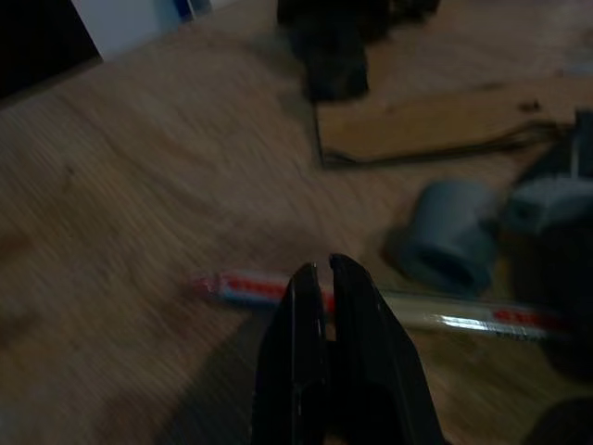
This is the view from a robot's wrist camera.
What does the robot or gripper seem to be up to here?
Reaching for a pen-like object
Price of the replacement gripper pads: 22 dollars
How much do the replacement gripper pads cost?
The replacement gripper pads cost 22 dollars.
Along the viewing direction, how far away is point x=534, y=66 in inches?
~8.0 inches
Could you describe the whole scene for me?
This is a dim, slightly blurry view of a wooden surface with a dark two-fingered gripper coming in from the bottom. A slim stick with red sections lies beyond the fingertips, near a grey cylindrical piece. A flat brown piece and several dark objects sit toward the top and right.
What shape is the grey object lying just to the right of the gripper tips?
It is a short, hollow-looking cylinder.
